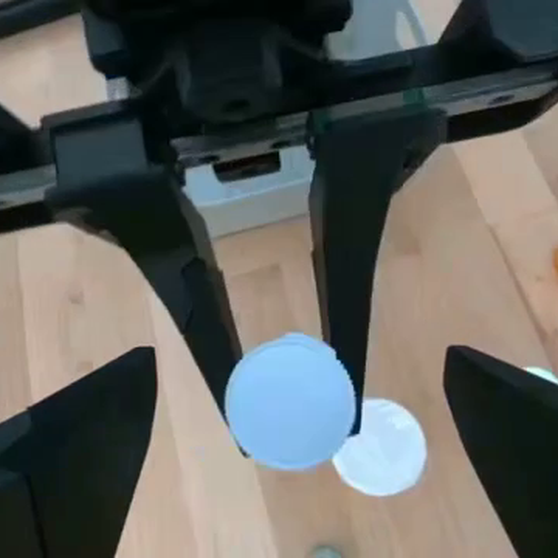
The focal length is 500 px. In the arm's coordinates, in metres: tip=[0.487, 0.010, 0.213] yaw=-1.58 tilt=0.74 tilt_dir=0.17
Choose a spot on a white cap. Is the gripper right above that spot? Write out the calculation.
White cap: pixel (382, 450)
Spot straight below the gripper: (304, 371)
Gap right in the image ~ 0.024 m
Gap up in the image ~ -0.009 m
Image right, in the arm's axes = (cos(yaw), sin(yaw)) = (cos(-1.58), sin(-1.58)) = (-0.009, -1.000)
Image up, in the arm's axes = (-sin(yaw), cos(yaw)) = (1.000, -0.009)
Move = gap right * image right + gap up * image up = 0.024 * (-0.009, -1.000) + (-0.009) * (1.000, -0.009) = (-0.009, -0.024) m
Target = tip + move = (0.487, 0.010) + (-0.009, -0.024) = (0.478, -0.014) m
Length of the move = sqrt((-0.009)**2 + (-0.024)**2) = 0.026 m
Lined up (within 0.02 m)? 0.026 >= 0.02, so no
